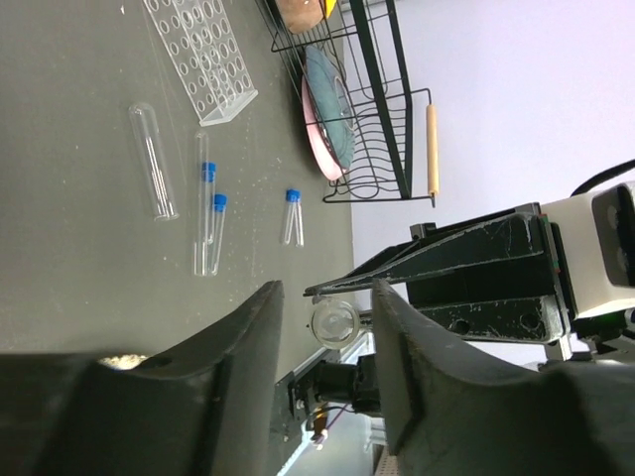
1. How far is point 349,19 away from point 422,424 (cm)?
97.0
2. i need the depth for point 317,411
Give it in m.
0.647
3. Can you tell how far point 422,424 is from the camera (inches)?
2.5
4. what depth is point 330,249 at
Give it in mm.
744
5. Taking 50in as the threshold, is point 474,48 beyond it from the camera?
No.
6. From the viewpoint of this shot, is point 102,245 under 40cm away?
Yes.
